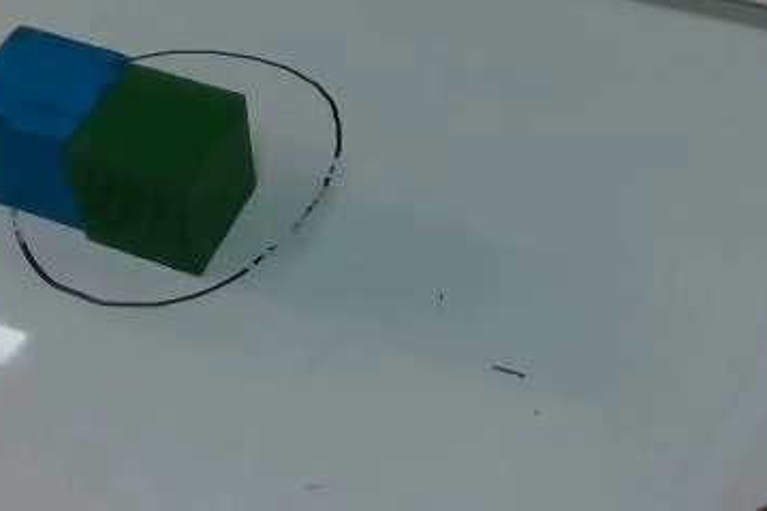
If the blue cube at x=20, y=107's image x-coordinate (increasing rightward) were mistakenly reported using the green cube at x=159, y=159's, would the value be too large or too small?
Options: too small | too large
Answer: too large
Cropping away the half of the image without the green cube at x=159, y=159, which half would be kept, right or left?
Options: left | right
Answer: left
